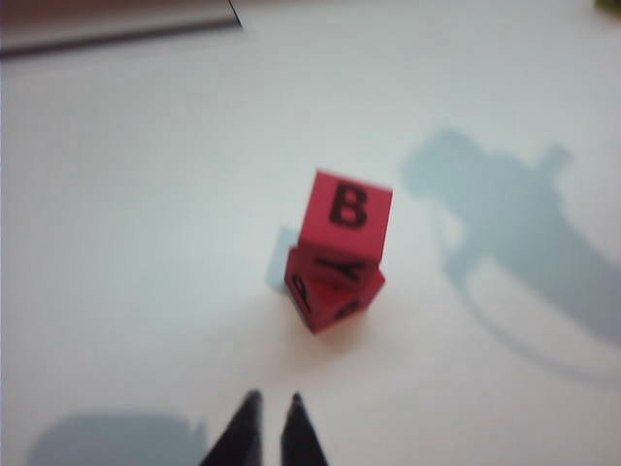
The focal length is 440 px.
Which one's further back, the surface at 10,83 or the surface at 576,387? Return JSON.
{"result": "surface at 10,83"}
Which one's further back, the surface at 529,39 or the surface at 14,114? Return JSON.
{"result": "surface at 529,39"}
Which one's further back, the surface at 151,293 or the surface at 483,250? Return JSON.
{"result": "surface at 483,250"}
